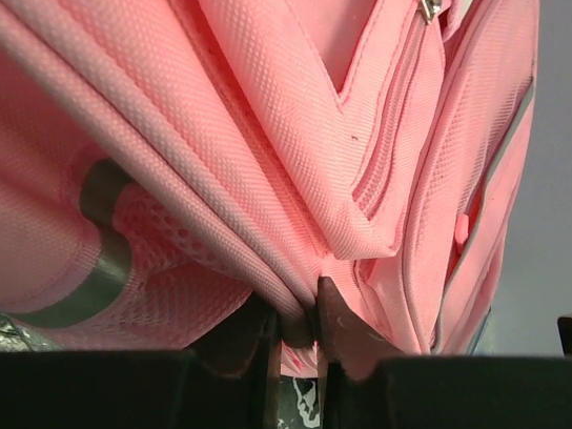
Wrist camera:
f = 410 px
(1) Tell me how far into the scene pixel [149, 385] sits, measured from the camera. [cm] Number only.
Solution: 3.5
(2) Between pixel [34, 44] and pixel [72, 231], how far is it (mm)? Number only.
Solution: 42
